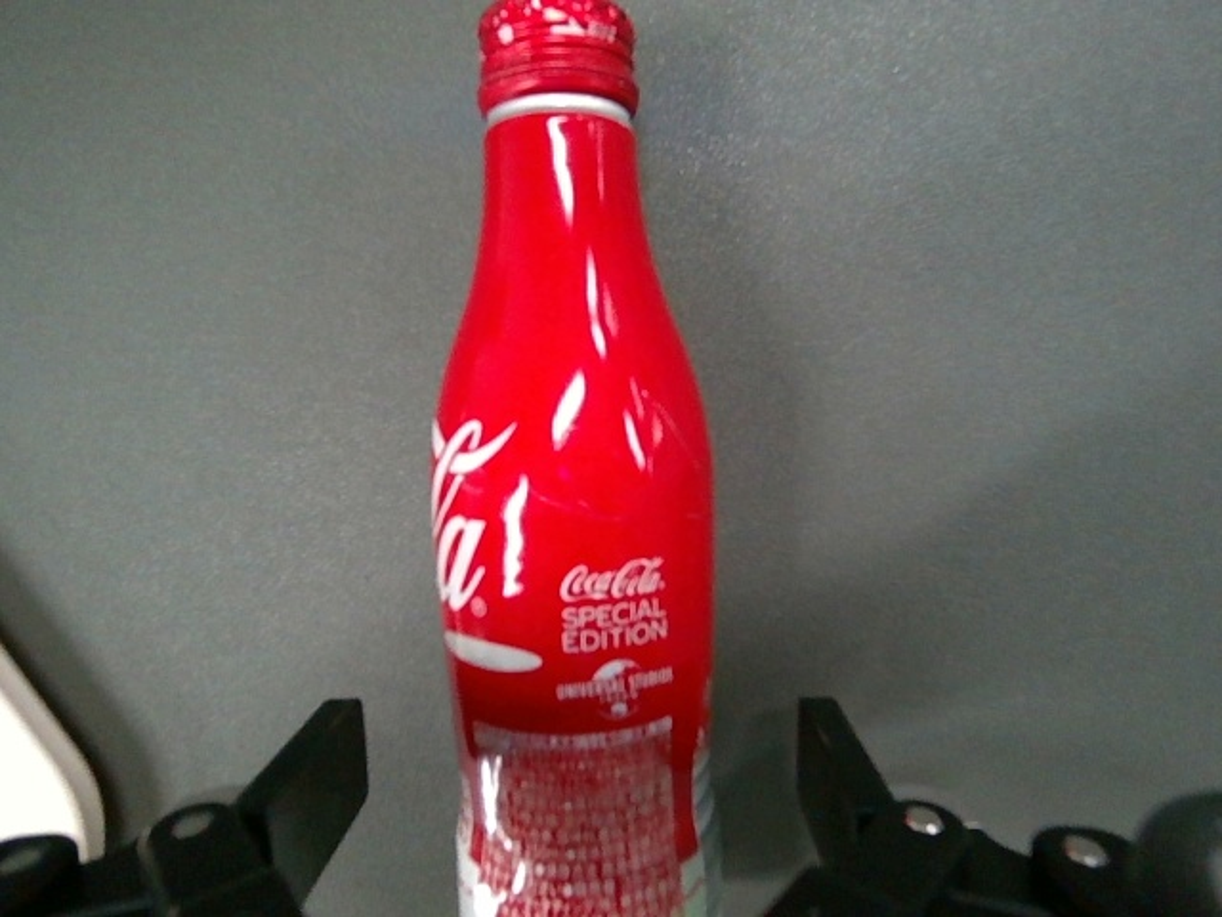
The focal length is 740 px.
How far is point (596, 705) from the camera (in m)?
0.12
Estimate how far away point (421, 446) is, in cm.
17.1
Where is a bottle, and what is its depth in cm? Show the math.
Pixel: (569, 438)
Edge pixels: (435, 461), (710, 456)
Size in the image = sqrt((710 - 435)^2 + (461 - 456)^2) = 275 px
Real size: about 4.6 cm
Distance = focal length * real size / size in the image = 740 * 4.6 / 275 = 12.4 cm
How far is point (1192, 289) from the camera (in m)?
0.15
